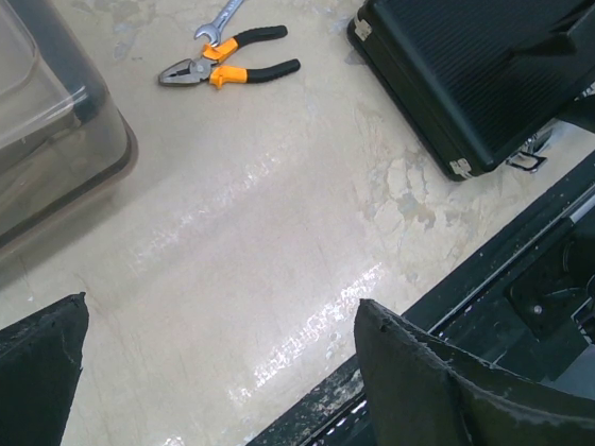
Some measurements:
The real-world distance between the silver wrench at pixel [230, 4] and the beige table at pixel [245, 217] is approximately 217 millimetres.
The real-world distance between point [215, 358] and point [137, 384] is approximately 73 millimetres.
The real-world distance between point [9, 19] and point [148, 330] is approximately 276 millimetres.
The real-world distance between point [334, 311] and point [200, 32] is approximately 307 millimetres.
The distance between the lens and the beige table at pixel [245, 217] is 440 millimetres.
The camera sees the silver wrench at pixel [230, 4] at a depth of 460 millimetres.
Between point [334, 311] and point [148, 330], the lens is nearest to point [148, 330].
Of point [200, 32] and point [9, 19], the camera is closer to point [9, 19].
